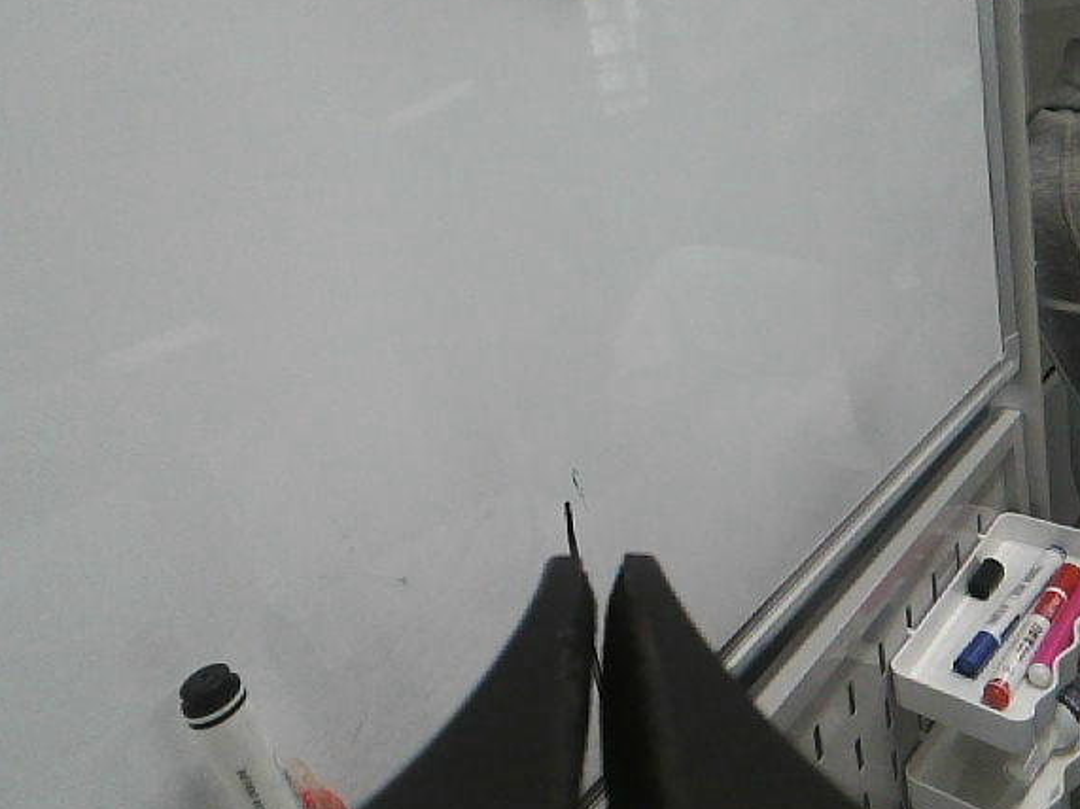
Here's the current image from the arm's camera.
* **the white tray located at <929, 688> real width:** 9.1cm.
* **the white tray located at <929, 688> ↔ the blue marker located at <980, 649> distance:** 5.2cm.
